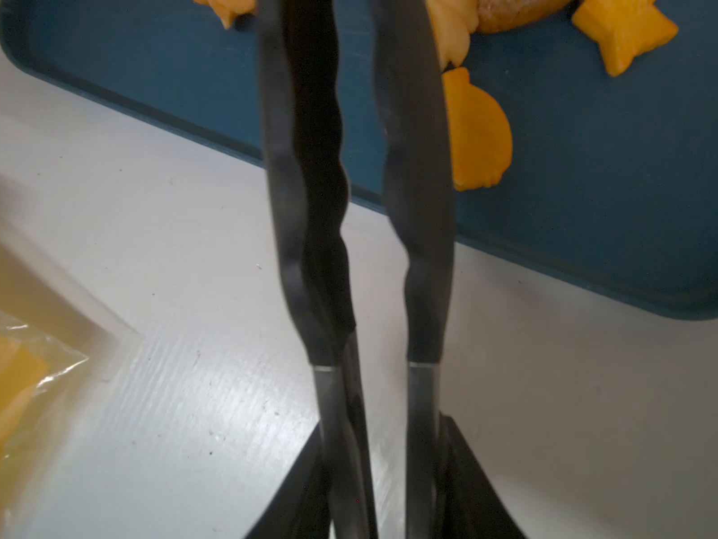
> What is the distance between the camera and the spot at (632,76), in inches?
5.0 inches
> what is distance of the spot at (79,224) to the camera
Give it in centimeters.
16.5 centimeters
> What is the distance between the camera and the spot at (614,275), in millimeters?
123 millimeters
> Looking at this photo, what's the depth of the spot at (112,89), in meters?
0.166 meters
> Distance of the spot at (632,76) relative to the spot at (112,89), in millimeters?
256 millimeters
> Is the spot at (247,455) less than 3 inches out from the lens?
nope
